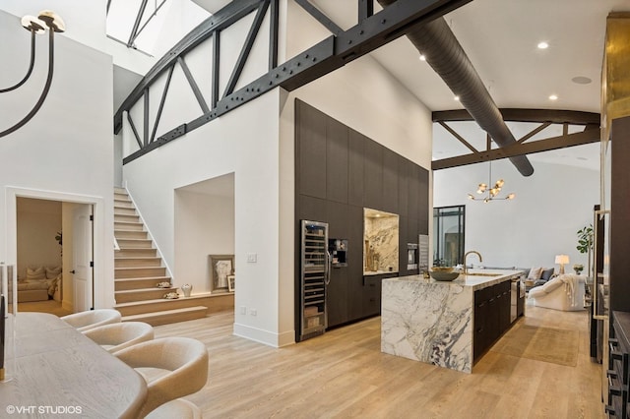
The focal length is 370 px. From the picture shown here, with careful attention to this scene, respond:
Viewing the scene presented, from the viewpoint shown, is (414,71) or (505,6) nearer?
(505,6)

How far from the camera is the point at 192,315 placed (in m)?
6.38

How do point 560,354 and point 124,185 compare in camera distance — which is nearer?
point 560,354

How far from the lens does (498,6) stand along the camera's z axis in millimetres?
4305

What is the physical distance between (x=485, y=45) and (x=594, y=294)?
12.1ft

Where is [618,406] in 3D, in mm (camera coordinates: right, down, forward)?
(1524, 990, 1835)

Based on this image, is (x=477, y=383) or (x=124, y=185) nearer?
(x=477, y=383)

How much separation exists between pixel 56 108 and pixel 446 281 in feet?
19.4

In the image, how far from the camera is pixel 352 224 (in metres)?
6.11

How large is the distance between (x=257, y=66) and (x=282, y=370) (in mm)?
4177

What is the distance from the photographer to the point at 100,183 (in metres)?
5.86

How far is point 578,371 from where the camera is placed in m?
3.86

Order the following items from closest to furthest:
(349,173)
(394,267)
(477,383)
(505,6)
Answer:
(477,383) → (505,6) → (349,173) → (394,267)

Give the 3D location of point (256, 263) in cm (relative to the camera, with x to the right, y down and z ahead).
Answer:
(-81, 74, 503)

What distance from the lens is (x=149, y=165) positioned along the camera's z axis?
8.04 metres

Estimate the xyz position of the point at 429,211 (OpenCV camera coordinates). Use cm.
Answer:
(280, 6, 893)

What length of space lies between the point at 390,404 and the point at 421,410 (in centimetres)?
25

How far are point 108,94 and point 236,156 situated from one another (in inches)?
97.3

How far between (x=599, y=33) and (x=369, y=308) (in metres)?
5.03

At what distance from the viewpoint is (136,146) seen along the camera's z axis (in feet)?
30.2

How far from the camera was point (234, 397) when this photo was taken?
3.11m

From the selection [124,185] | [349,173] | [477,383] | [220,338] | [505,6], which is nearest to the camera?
[477,383]

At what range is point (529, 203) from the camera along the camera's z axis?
38.9 ft
